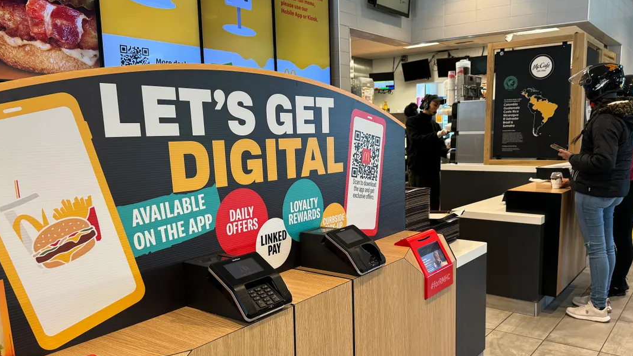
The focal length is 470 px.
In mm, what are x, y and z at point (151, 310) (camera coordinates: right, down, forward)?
(-410, 330, 1172)

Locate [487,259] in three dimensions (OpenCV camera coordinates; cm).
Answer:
(129, 62, 347)

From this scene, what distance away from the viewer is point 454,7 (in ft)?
19.0

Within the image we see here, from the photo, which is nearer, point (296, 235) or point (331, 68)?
point (296, 235)

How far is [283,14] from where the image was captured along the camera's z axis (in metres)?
4.37

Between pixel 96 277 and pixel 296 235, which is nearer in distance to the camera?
pixel 96 277

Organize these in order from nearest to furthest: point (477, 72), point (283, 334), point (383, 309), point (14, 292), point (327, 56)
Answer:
point (14, 292)
point (283, 334)
point (383, 309)
point (327, 56)
point (477, 72)

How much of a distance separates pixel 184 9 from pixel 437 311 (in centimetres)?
285

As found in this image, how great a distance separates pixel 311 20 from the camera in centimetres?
467

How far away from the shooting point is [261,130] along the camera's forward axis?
1.43 meters

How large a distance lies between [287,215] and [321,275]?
0.23m

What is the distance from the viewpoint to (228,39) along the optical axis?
3.89 meters

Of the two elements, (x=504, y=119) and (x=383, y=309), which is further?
(x=504, y=119)

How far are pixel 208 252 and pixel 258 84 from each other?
52 cm

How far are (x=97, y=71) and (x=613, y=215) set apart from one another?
11.5 feet

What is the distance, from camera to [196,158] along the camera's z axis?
1261 mm

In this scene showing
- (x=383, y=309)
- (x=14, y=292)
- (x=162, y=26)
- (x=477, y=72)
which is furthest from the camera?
(x=477, y=72)

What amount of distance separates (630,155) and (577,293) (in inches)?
53.9

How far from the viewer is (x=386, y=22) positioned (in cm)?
574

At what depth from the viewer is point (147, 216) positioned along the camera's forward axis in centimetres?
117

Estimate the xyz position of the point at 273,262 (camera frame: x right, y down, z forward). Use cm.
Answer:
(-14, 27, 149)

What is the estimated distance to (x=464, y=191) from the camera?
16.8ft

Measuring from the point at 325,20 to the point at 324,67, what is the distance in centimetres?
49
